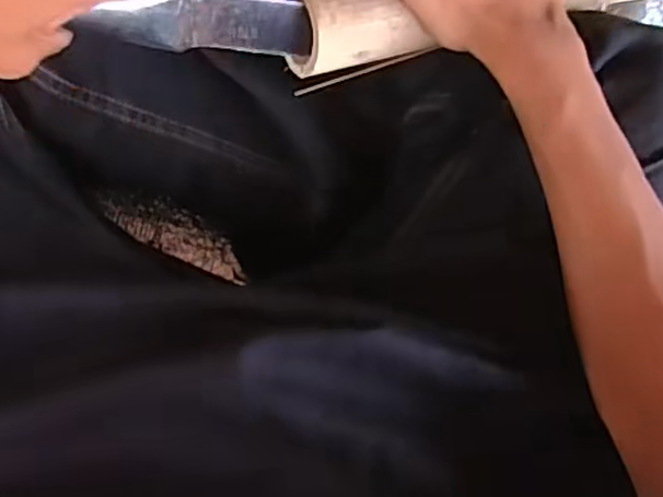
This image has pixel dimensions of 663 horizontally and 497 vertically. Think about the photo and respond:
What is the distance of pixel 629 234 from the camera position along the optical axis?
388mm

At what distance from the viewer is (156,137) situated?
0.449 meters

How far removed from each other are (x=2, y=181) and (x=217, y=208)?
5.31 inches

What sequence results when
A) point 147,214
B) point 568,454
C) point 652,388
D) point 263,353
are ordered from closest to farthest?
1. point 263,353
2. point 652,388
3. point 568,454
4. point 147,214

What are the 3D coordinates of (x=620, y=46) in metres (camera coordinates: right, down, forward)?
(0.173, -0.122, 0.433)

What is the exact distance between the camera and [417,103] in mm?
462

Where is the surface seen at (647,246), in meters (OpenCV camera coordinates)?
(0.165, -0.002, 0.386)

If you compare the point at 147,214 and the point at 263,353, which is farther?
the point at 147,214

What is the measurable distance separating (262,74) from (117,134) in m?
0.098

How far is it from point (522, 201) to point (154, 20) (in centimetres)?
23.7

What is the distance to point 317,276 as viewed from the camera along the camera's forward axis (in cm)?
50.3

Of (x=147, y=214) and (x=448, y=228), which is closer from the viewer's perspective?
(x=448, y=228)

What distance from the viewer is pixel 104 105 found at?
0.431 m

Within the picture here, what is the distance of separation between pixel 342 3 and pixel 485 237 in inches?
6.59

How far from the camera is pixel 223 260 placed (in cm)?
56.6

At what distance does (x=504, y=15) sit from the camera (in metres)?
0.397

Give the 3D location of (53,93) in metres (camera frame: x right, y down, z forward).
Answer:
(-0.165, -0.092, 0.424)

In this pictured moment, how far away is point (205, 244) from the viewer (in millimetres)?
568

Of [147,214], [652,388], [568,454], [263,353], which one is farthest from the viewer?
[147,214]

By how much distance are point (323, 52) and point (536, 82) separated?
11.9 cm

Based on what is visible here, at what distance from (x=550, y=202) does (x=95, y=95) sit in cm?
27.4

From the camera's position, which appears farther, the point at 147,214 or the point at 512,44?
the point at 147,214

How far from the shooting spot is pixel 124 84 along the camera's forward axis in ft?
1.415
